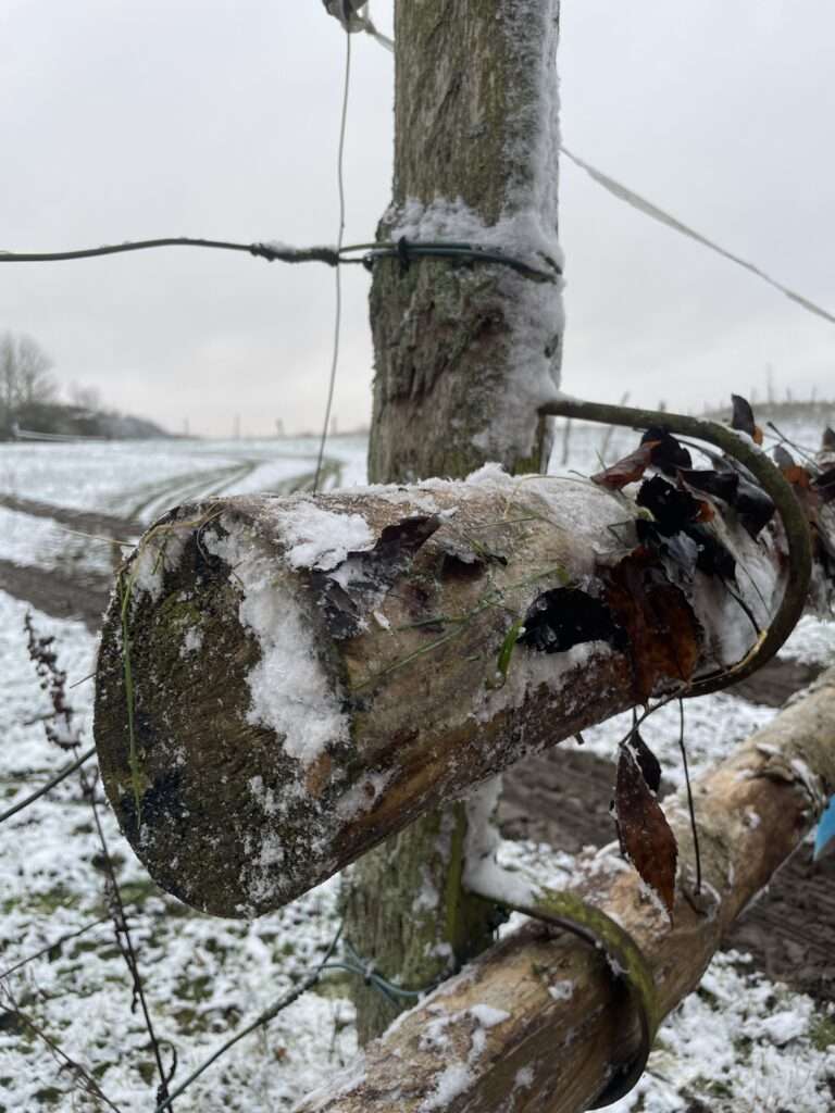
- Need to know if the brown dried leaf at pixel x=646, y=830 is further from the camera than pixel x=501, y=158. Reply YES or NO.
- NO
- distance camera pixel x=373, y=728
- 0.322 m
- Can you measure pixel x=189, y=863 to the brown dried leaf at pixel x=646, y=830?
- 0.184 m
